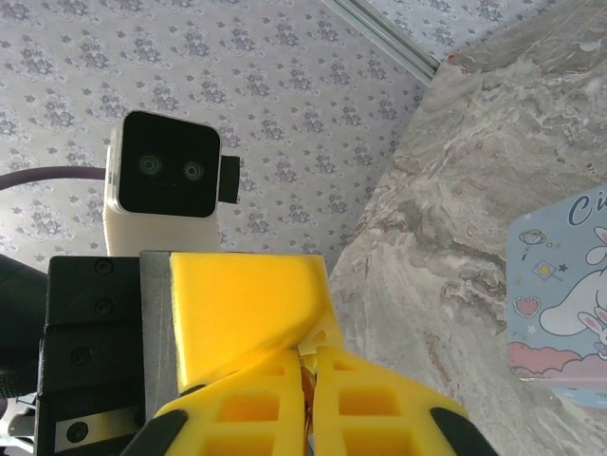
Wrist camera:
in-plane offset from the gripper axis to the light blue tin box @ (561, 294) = Right by 166mm, down by 69mm
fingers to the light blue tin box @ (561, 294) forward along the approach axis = 127mm
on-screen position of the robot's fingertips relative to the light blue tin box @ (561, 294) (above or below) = Below
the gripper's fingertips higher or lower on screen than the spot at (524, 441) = Higher
